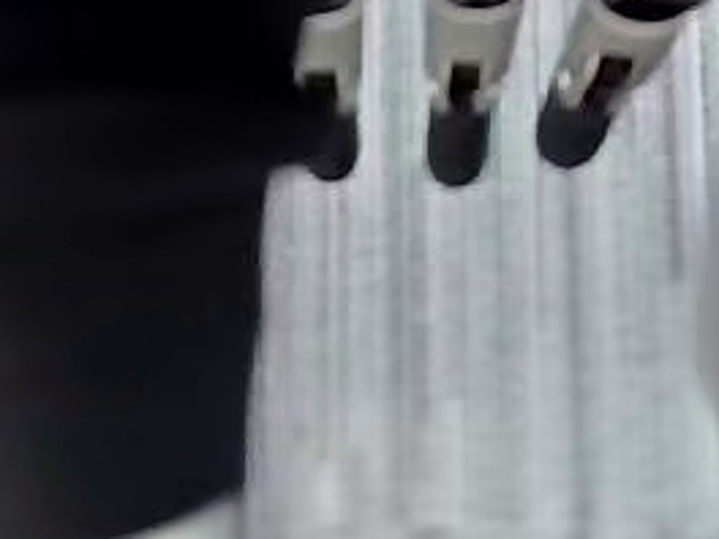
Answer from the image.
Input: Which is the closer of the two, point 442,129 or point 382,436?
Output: point 442,129
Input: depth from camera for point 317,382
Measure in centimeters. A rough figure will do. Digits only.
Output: 72
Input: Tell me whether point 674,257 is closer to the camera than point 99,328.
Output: No
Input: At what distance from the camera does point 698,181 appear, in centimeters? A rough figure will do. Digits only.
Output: 62
